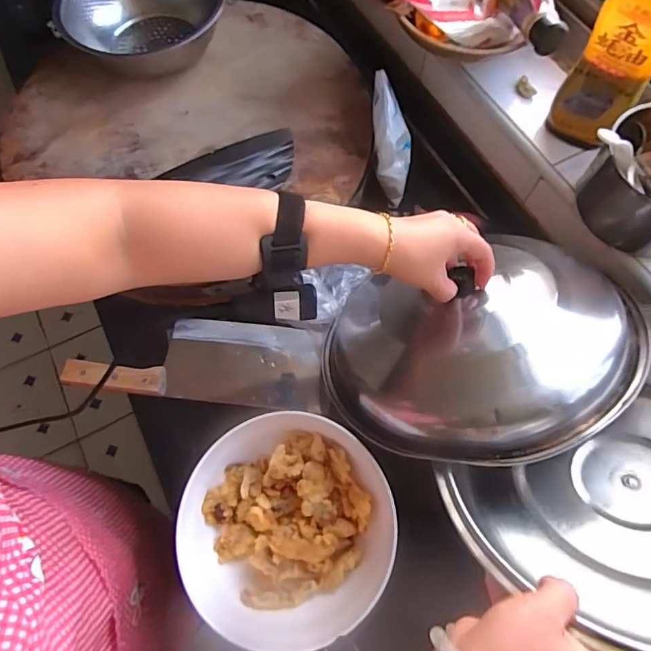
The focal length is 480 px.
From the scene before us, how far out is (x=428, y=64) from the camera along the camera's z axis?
683mm

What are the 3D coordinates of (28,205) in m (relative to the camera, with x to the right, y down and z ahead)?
(-0.163, -0.066, 0.264)

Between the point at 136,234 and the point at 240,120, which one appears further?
the point at 240,120

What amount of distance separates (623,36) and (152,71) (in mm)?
575

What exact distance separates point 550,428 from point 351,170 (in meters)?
0.388

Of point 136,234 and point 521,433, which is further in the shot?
point 521,433

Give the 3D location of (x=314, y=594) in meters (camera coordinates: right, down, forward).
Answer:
(-0.011, 0.265, 0.486)

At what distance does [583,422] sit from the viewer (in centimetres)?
40.8

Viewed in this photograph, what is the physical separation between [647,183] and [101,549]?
0.635 m

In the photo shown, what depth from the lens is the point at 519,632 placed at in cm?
30.1

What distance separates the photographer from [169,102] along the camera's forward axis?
65.5 centimetres

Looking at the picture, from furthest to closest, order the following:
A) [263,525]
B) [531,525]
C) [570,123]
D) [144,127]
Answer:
[144,127]
[570,123]
[263,525]
[531,525]

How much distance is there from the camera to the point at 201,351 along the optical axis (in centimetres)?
59.7

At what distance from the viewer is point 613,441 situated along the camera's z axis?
46.1 centimetres

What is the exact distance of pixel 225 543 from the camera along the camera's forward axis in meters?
0.494

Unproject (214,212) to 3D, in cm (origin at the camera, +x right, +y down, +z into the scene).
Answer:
(-7.7, -7.9, 33.4)

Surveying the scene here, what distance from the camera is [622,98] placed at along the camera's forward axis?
0.507 meters

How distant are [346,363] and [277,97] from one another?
39.3cm

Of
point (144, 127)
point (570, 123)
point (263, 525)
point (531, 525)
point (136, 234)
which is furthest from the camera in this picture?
point (144, 127)

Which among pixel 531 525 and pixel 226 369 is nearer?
pixel 531 525

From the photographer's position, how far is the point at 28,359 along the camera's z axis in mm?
1452

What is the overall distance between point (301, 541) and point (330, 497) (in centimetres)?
5.2

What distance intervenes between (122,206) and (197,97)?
43.2 centimetres
